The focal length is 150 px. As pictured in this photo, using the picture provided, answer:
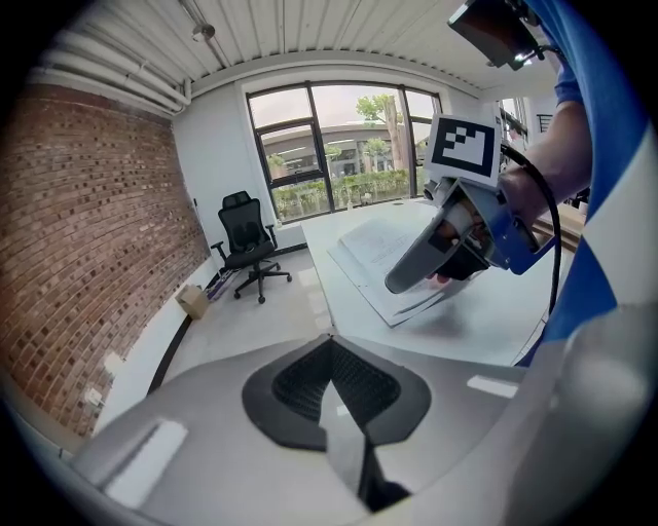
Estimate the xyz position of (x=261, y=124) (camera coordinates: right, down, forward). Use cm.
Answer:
(-97.8, -199.9, 175.1)

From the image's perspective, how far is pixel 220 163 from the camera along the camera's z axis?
5.472 ft

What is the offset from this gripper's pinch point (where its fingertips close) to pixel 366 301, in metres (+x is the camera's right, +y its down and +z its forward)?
(0.046, 0.005, 0.100)

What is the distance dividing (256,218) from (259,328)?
121.9cm

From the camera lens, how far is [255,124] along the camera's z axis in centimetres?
172.5

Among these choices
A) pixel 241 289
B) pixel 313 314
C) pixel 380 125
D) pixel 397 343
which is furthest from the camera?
pixel 380 125

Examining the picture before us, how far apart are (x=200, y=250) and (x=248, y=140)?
1.65 meters

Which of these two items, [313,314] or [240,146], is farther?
[240,146]

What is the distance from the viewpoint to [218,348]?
1030mm

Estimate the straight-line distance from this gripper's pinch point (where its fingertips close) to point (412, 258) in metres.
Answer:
0.10

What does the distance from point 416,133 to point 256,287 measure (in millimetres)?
3668

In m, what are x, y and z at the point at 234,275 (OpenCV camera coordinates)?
(-1.332, 0.226, 2.024)

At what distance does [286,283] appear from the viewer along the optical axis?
1683 millimetres

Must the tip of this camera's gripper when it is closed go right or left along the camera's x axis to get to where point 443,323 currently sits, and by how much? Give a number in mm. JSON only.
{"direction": "right", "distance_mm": 126}

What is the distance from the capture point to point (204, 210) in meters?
1.84

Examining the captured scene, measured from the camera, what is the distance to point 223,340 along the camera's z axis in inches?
43.31

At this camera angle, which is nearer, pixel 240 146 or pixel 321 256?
pixel 321 256

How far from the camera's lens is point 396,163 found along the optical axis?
2421mm

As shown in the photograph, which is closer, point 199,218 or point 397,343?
point 397,343

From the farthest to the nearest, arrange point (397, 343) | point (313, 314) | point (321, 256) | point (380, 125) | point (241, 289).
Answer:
point (380, 125) → point (241, 289) → point (313, 314) → point (321, 256) → point (397, 343)

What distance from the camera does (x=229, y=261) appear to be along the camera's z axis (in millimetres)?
1336

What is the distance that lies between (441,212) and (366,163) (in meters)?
2.79

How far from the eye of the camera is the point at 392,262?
26.6 centimetres

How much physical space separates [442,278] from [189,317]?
2115mm

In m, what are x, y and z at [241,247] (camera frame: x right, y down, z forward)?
(-1.028, -0.154, 1.694)

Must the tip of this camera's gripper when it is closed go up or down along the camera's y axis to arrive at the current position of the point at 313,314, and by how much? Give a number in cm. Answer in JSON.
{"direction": "down", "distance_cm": 39.9}

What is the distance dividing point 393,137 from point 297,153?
67.13 inches
